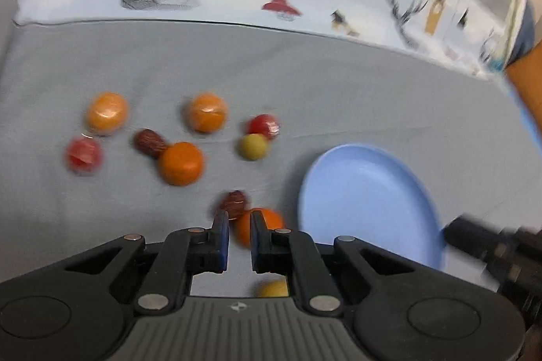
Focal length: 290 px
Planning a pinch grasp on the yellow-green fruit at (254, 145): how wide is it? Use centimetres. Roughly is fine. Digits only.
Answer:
3
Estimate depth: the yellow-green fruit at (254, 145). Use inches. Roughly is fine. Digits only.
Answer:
11
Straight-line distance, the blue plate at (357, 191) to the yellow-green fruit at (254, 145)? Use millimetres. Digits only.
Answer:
129
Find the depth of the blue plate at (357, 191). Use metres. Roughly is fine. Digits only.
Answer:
0.31
